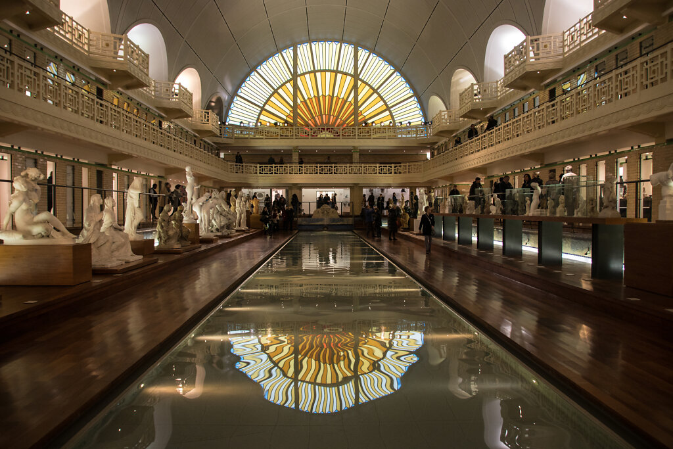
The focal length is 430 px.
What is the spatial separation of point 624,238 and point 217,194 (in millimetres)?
14166

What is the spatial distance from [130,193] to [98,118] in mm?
5104

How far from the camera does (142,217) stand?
10.5 meters

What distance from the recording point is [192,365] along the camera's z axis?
3758mm

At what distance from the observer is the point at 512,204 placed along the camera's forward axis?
32.8 feet

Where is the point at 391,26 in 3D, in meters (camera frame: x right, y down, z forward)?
(4.24, -15.27, 33.28)

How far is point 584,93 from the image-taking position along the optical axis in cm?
1123

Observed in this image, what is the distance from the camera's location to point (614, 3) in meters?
10.1

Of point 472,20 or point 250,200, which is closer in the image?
point 472,20

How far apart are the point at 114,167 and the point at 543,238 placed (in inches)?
612

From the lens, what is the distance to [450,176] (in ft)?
86.7

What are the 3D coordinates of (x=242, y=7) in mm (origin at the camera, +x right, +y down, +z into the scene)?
(-6236, -14340, 28500)

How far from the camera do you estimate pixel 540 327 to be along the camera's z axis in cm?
462

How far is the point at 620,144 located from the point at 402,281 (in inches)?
322

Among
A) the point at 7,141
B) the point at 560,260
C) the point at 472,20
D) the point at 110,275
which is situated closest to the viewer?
the point at 110,275

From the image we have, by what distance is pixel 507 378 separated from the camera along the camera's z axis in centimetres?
346

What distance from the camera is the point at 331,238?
66.3 feet

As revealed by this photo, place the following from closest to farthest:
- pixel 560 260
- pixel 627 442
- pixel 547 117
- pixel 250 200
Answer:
pixel 627 442
pixel 560 260
pixel 547 117
pixel 250 200

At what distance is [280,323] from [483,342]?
90.2 inches

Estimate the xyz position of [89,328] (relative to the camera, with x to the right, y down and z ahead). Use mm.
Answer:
(-2648, 1111, 4613)

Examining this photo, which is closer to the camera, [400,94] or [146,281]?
[146,281]

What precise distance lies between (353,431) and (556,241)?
281 inches
